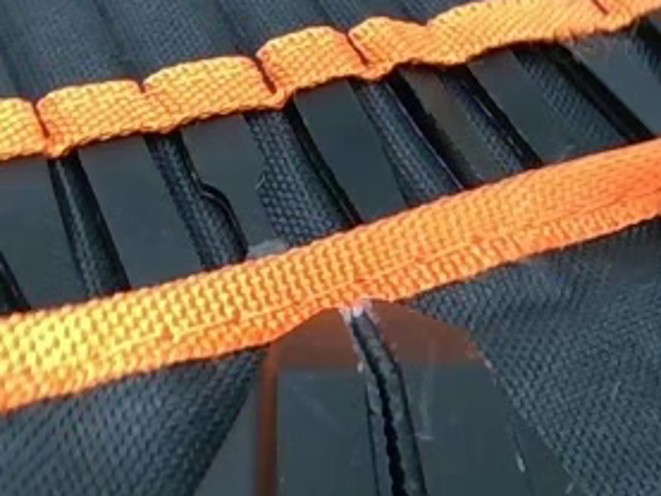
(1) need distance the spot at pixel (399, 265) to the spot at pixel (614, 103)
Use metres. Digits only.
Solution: 0.048
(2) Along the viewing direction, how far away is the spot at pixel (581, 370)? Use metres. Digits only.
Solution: 0.108
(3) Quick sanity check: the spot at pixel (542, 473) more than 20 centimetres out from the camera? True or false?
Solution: false
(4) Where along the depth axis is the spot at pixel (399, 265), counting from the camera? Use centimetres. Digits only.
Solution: 11.1
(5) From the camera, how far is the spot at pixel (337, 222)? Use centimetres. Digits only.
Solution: 11.6
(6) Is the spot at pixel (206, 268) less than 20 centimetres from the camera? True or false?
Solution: true
